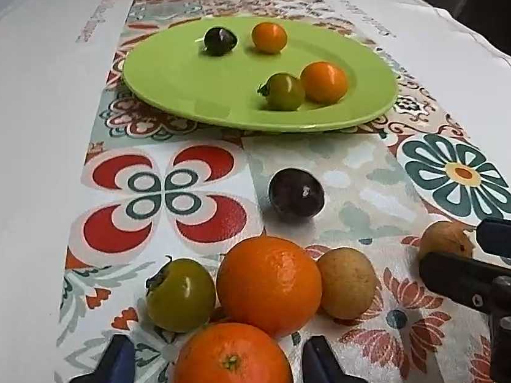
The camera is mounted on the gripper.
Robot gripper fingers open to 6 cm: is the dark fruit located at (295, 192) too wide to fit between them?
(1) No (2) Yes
1
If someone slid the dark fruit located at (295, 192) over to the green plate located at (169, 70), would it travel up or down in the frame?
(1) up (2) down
1
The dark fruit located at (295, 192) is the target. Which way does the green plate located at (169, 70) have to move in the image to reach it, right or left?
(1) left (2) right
2
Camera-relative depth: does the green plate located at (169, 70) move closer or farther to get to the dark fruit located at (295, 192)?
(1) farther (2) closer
2
